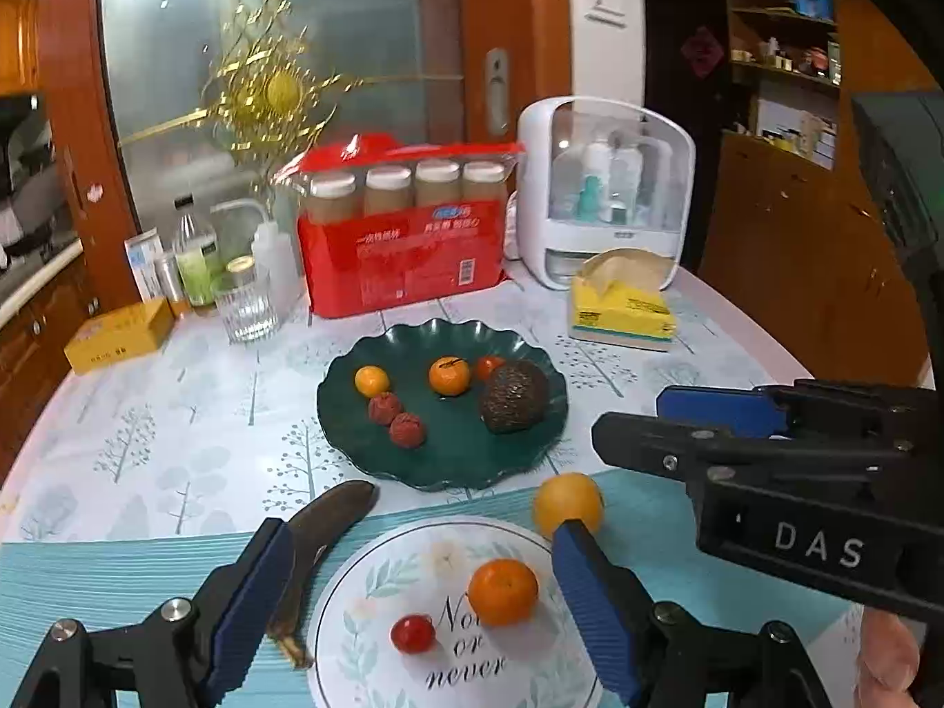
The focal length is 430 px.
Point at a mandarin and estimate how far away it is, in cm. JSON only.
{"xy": [504, 592], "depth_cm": 24.3}
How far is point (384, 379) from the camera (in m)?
0.417
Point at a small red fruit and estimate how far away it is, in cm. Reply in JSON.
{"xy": [412, 633], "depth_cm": 23.7}
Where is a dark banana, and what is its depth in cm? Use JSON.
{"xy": [317, 535], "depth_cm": 28.9}
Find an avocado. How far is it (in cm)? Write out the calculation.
Location: (515, 397)
Endpoints: (514, 359), (514, 432)
Size in pixels = 432 - 359 = 73 px
Actual size ≈ 6.3 cm
Distance = focal length * actual size / size in pixels = 430 * 6.3 / 73 = 37.1 cm
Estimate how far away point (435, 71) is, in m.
0.532
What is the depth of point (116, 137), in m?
0.458
